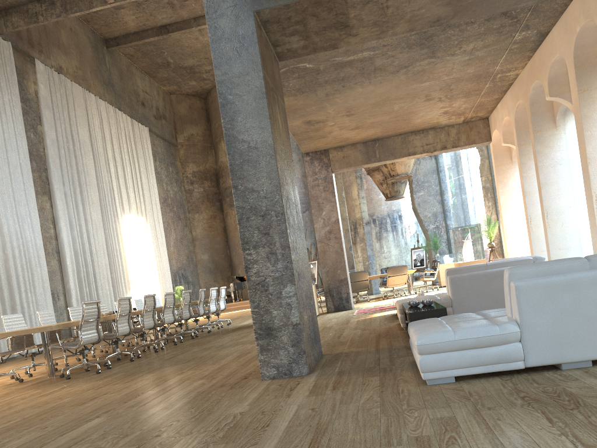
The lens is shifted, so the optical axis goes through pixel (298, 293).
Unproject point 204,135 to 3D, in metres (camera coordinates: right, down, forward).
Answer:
(-5.09, -8.56, 27.72)

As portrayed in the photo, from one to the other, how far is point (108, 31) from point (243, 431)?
21240mm

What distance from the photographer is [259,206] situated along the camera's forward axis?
15.1 ft

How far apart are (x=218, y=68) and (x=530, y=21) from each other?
4.81 meters

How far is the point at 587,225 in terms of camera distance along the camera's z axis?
27.2 metres

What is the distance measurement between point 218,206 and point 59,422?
971 inches

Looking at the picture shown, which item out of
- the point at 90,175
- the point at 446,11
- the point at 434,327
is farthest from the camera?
the point at 90,175

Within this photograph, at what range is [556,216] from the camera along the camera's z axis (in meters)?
8.74

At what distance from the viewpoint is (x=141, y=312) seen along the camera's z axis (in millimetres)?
9139

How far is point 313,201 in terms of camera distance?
12.2m

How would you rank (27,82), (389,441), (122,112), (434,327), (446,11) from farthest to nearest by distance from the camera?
(122,112)
(27,82)
(446,11)
(434,327)
(389,441)

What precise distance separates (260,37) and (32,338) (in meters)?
6.45

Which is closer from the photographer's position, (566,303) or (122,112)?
(566,303)

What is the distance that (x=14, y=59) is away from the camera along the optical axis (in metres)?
14.7

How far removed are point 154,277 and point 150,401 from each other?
17.7 metres

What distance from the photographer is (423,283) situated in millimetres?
21399

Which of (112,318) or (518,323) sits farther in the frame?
(112,318)

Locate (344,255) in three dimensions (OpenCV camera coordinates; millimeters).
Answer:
(1087, -905, 12168)

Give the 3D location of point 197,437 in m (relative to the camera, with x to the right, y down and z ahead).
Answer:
(-0.61, 0.87, 3.08)

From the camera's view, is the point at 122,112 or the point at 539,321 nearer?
the point at 539,321

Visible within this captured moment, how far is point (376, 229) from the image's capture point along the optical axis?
25237mm

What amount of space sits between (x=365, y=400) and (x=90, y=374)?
510 cm

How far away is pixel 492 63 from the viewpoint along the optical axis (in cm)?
827
